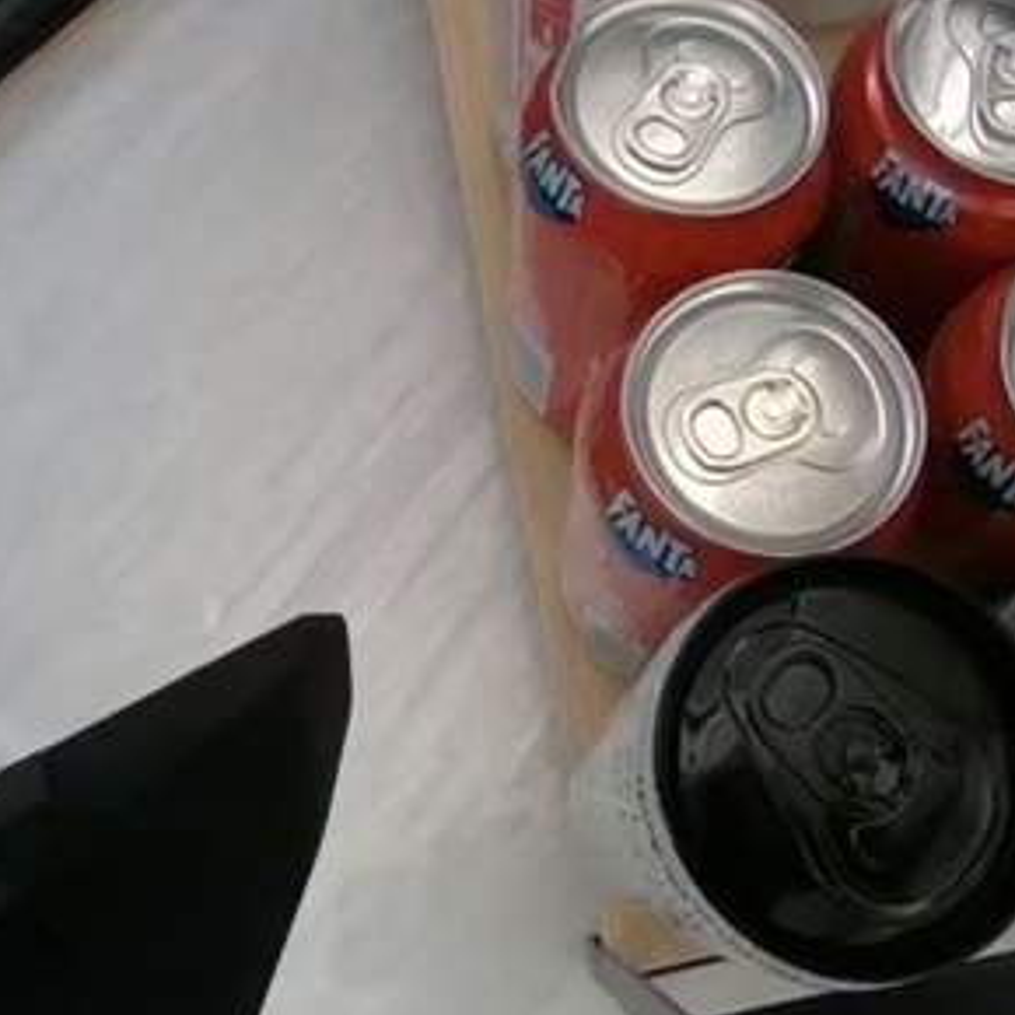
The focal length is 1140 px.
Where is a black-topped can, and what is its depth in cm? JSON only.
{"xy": [838, 775], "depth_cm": 14.7}
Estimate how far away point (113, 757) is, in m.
0.07
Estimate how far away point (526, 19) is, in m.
0.26
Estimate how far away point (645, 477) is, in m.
0.19
